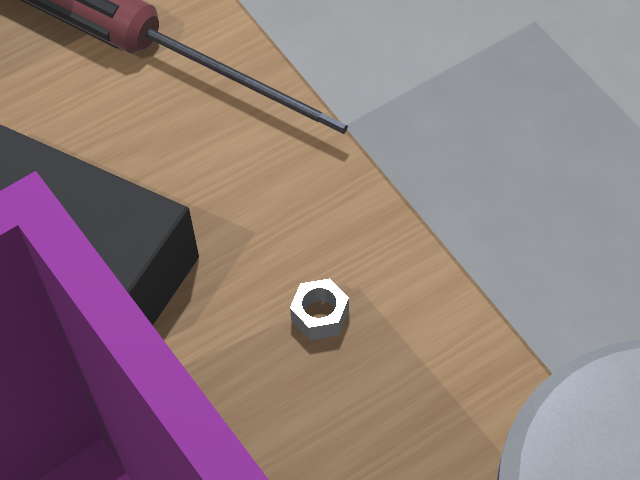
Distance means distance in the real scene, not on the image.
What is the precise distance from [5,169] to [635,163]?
106.5 centimetres

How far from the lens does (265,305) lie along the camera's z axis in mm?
456

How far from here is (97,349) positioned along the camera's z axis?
32.9 centimetres

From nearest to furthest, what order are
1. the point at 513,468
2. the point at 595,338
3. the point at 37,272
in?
the point at 513,468
the point at 37,272
the point at 595,338

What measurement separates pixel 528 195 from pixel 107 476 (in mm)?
1034

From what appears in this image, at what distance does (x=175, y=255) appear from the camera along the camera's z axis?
447mm

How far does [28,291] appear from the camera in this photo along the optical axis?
0.353m

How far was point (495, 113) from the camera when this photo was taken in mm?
1472

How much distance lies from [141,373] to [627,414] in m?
0.105

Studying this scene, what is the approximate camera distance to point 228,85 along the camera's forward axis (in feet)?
1.655

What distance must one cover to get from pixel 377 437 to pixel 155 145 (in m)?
0.132

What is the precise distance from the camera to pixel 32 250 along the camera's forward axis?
33.4cm

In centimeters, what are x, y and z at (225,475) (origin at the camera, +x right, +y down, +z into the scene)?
(-1.9, 4.8, 29.6)

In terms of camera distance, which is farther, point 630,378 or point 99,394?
point 99,394

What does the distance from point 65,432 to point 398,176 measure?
1.038m

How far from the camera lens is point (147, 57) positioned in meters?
0.513

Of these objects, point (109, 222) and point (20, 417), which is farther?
point (109, 222)

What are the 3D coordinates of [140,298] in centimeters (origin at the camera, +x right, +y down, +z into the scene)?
(-5.4, 1.8, 43.5)

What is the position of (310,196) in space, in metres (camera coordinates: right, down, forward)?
(-0.003, -0.014, 0.478)

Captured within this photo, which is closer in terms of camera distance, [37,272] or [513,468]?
[513,468]

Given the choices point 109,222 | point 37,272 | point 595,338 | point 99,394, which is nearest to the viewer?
point 37,272

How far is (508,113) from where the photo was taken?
1.471 meters

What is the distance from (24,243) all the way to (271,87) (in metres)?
0.168
